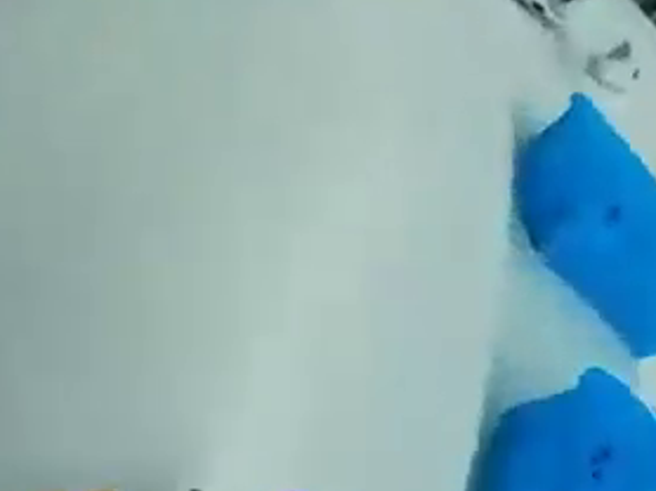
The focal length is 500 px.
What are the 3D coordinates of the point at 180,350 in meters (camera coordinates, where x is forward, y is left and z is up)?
(0.165, 0.050, -0.037)

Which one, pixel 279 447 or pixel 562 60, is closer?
pixel 279 447

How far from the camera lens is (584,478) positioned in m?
0.17

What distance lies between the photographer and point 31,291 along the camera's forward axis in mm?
146

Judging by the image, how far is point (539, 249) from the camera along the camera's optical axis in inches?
11.51

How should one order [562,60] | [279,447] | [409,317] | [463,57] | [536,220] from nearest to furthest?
[279,447], [409,317], [536,220], [463,57], [562,60]

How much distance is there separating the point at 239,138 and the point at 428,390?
0.453ft

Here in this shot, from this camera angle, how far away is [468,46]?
1.206ft

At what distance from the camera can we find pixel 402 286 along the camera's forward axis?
22.6cm

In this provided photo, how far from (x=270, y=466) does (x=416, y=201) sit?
148 millimetres

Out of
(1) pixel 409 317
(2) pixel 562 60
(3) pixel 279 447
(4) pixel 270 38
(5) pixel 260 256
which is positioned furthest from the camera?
(2) pixel 562 60

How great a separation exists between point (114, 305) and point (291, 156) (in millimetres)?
106

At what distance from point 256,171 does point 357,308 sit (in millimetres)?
72

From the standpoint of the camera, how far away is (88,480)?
13.2 cm

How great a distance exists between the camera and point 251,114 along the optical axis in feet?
0.74

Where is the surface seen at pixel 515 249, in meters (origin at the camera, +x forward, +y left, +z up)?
(0.282, -0.112, -0.001)

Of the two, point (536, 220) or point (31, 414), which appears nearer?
point (31, 414)

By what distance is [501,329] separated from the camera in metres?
0.25

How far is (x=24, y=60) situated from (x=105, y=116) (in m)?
0.05

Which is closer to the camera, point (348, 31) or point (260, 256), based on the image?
point (260, 256)

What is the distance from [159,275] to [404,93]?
0.19 m

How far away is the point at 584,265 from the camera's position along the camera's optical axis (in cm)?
28.6

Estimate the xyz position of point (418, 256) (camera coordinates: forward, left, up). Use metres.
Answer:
(0.239, -0.044, -0.005)
